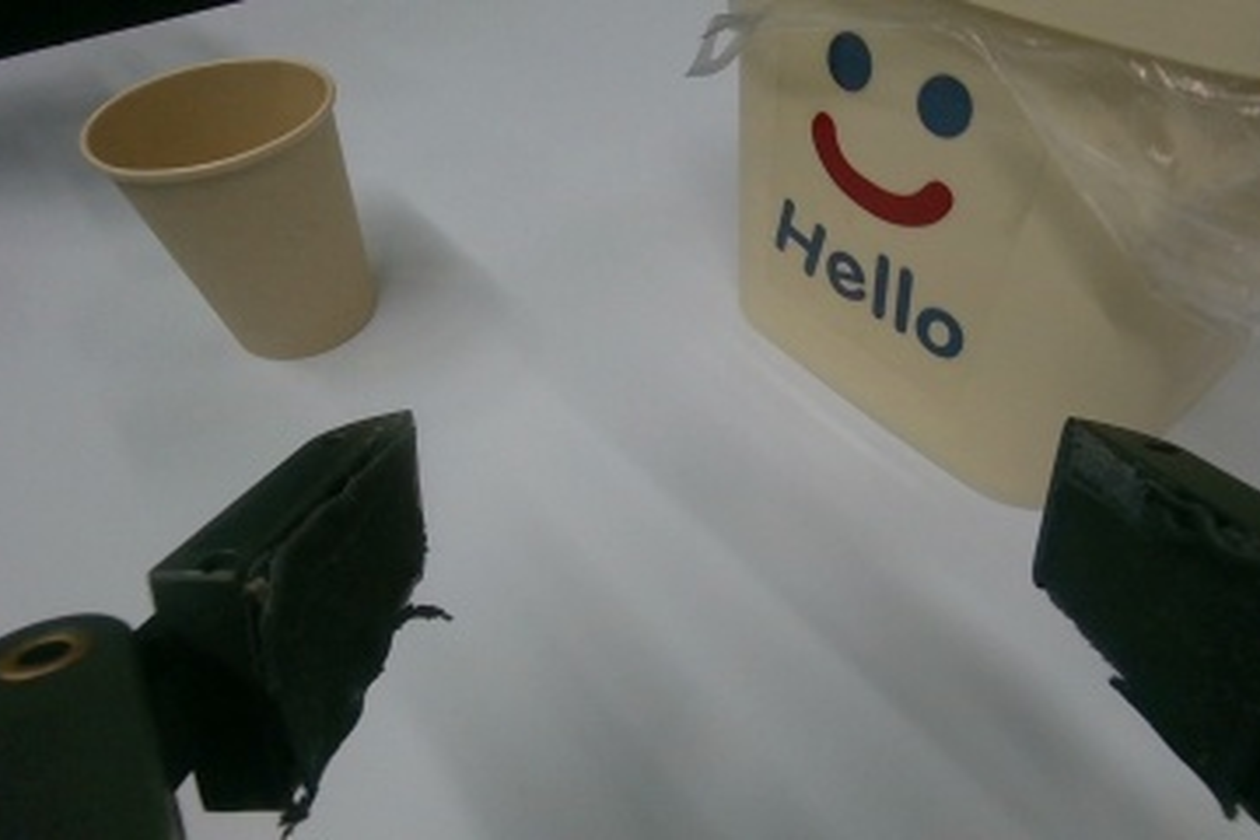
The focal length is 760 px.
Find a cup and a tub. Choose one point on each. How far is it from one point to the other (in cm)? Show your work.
Cup: at (239, 201), depth ≈ 22.0 cm
Tub: at (1034, 246), depth ≈ 16.9 cm
Offset across the image ≈ 20.7 cm
Depth offset = 22.0 − 16.9 = 5.1 cm
Distance = √(offset across the image² + depth offset²) = √(20.7² + 5.1²) = 21.3 cm
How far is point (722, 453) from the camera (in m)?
0.242
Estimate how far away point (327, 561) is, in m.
0.070
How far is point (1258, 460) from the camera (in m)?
0.233
